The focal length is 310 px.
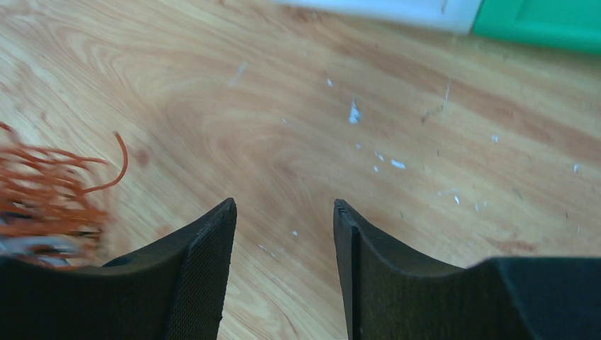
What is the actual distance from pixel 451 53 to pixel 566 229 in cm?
11.4

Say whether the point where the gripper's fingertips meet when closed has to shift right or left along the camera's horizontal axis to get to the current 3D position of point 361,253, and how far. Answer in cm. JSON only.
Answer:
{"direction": "right", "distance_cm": 2.5}

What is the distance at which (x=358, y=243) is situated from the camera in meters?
0.09

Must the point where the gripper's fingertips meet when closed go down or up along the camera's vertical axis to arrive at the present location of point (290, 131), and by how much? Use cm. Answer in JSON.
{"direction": "up", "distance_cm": 4.5}

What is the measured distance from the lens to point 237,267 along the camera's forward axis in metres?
0.21

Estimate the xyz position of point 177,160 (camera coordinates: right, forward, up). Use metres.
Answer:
(-0.093, 0.236, 0.006)

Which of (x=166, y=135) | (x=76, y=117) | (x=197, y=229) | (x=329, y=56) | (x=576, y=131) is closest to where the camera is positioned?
(x=197, y=229)

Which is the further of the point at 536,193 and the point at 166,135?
the point at 166,135

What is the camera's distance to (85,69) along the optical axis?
0.28m

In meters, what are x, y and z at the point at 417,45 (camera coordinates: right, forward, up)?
(0.075, 0.189, 0.077)

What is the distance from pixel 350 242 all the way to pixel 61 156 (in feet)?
0.96

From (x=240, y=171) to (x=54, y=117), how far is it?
20.7 cm

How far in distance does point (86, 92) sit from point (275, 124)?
0.630ft

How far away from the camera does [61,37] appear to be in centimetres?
29.4

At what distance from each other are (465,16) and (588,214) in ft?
0.39

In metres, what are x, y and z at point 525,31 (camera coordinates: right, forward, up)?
(0.108, 0.143, 0.065)

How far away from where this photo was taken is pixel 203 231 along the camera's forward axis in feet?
0.33

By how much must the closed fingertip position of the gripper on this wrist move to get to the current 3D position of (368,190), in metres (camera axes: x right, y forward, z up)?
(0.050, 0.040, 0.005)

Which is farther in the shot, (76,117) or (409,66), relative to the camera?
(76,117)

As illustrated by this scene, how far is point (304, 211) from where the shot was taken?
0.658 feet

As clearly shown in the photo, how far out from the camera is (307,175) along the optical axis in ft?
0.66

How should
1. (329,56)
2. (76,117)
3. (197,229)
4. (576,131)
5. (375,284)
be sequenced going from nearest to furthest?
(375,284) → (197,229) → (576,131) → (329,56) → (76,117)

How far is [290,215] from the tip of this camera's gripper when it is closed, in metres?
0.06

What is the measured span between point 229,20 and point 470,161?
0.646 ft

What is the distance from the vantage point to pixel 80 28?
0.29 metres

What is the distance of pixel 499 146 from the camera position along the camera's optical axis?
0.556 feet

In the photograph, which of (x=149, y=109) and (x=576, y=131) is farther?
(x=149, y=109)
